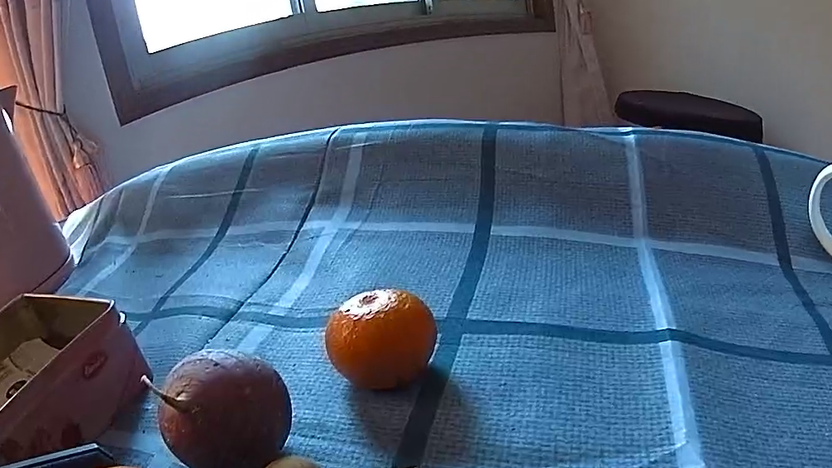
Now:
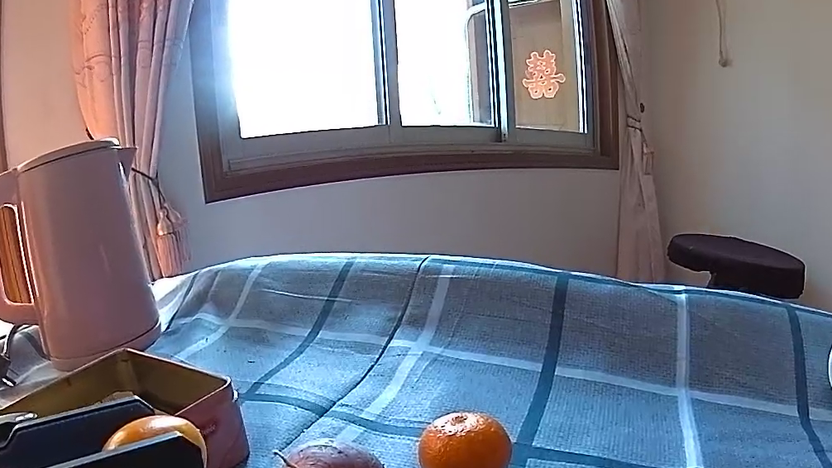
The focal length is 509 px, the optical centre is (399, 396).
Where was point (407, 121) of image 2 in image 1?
[323, 7]
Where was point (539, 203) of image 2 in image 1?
[474, 72]
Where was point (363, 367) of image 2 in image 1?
[274, 258]
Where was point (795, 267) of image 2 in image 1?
[751, 119]
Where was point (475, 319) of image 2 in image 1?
[395, 186]
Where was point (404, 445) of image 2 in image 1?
[316, 338]
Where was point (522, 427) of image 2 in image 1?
[453, 299]
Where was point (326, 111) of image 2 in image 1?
[236, 10]
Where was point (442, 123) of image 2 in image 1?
[361, 4]
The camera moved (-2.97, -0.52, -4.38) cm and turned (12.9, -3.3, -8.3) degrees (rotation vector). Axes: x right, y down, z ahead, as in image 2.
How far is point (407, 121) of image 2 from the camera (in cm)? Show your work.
Same point in image 1: (323, 7)
Lens distortion: too large to triangulate
Depth ~ 149.8 cm
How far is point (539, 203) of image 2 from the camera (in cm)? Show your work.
Same point in image 1: (474, 72)
Lens distortion: too large to triangulate
Depth ~ 184.0 cm
